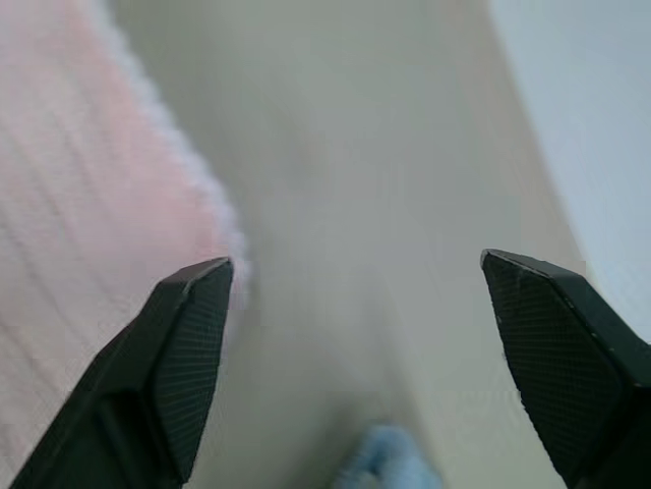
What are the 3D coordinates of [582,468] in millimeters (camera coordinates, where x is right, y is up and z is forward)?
(44, -38, 67)

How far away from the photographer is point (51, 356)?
0.120m

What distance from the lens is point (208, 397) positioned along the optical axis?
0.265ft

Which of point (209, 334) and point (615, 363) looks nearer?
point (615, 363)

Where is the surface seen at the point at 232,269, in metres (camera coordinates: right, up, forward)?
(-0.023, -0.007, 0.104)

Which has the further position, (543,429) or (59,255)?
(59,255)

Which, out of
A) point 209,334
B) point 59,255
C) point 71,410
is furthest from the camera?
point 59,255

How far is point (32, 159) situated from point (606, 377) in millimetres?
163

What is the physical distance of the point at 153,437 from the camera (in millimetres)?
62

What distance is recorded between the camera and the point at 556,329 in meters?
0.071

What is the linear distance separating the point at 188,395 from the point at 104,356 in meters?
0.016

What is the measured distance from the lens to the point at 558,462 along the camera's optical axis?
0.072 m

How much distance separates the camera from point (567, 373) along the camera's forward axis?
69mm

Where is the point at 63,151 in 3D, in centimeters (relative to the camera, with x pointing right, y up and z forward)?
(-8.9, 3.2, 13.7)

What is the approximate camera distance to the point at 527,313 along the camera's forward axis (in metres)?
0.081

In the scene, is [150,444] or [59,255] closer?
[150,444]

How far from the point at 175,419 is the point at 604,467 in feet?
0.227

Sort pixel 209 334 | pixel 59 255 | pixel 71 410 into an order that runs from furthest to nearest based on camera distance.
pixel 59 255, pixel 209 334, pixel 71 410

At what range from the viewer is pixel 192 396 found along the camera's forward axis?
0.072 metres

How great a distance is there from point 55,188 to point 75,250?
0.072 ft

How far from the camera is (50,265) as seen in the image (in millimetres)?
127

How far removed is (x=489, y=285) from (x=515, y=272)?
1.4 centimetres

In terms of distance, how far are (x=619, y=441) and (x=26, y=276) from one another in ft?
0.494
